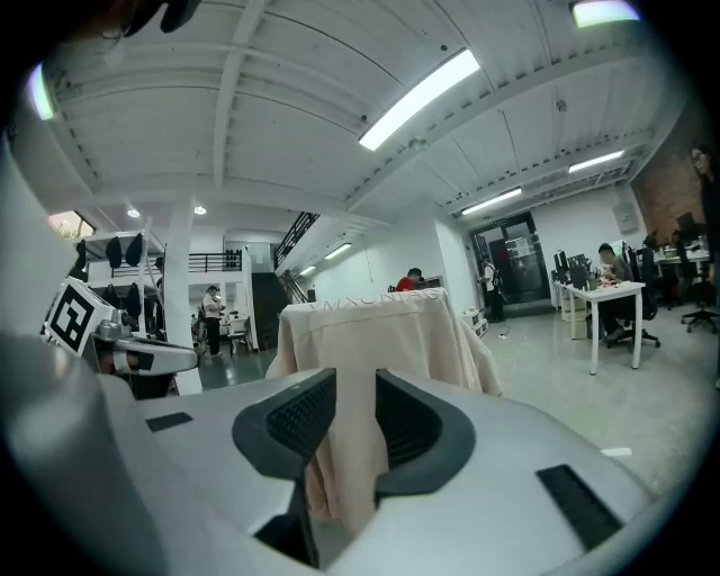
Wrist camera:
farther from viewpoint the point at <356, 280> vs the point at <425, 186> = point at <356, 280>
distance between the point at <455, 204> and the point at <356, 280> (m) = 3.14
camera depth of the point at <480, 163> (m) = 2.04
true distance the point at <430, 186> to the point at <300, 204> (m) = 2.29
camera depth of the point at <300, 204> (m) = 2.41
3D distance between the point at <425, 186> and the point at <349, 203> (m) = 1.43
depth reading for the point at <455, 204> (m) = 3.23
